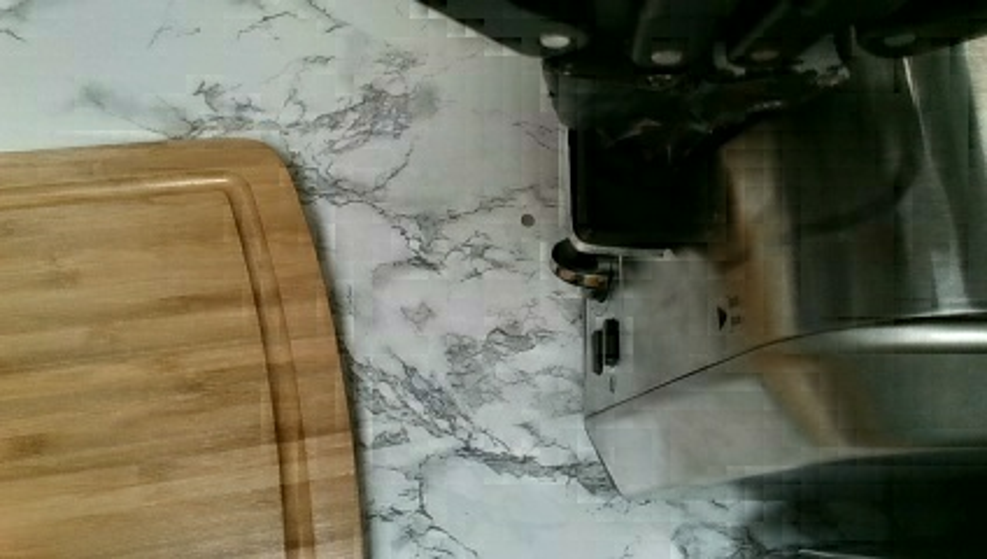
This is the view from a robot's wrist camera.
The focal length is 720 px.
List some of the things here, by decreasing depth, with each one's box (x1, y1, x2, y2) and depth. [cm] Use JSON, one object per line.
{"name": "wooden cutting board", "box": [0, 140, 361, 559], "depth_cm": 25.7}
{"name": "stainless steel toaster", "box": [570, 42, 987, 494], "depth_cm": 13.9}

